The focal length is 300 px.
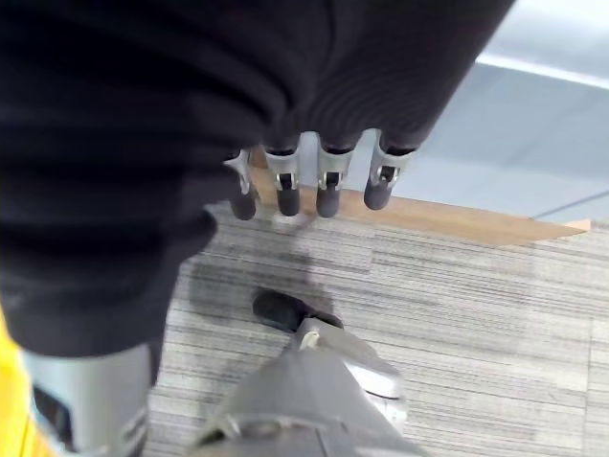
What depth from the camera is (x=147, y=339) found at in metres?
0.073

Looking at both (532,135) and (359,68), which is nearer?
(359,68)

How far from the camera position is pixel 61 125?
4.0 centimetres

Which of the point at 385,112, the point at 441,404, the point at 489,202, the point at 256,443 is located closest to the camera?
the point at 385,112

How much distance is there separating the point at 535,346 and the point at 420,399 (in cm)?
23.7

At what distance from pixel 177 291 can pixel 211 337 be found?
10.8cm

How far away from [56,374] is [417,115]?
0.115 meters

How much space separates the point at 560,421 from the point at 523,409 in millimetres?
75

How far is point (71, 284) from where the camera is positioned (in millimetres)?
44

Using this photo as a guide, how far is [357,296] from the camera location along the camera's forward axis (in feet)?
1.872

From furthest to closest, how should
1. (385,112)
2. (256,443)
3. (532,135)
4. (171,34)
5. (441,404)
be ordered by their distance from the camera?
(441,404) > (532,135) > (256,443) > (385,112) > (171,34)

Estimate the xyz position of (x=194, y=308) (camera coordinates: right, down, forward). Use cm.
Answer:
(-20.9, 15.3, 55.8)

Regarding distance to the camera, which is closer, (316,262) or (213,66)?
(213,66)

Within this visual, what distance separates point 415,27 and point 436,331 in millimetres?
603

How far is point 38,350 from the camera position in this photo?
0.059 m

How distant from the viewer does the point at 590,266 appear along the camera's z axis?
59.6 centimetres

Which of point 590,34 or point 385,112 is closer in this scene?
point 385,112

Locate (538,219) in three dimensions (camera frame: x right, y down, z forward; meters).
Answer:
(0.298, -0.010, 0.402)

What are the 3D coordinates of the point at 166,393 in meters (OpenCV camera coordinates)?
(-0.260, 0.309, 0.542)

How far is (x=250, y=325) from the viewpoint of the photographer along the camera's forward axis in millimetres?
559

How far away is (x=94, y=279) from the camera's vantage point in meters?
0.045

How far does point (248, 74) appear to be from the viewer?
0.172ft

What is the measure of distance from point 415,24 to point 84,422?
108 mm
